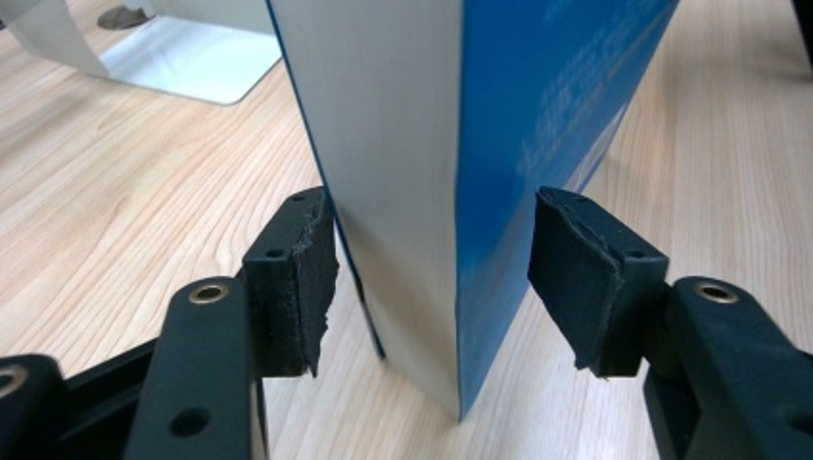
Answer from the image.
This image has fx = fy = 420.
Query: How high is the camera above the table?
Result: 165 millimeters.
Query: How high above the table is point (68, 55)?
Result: 29 millimeters.
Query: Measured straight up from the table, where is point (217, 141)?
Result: 0 millimeters.
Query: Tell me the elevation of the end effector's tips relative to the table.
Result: 74 millimeters.
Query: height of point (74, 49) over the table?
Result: 34 millimeters.
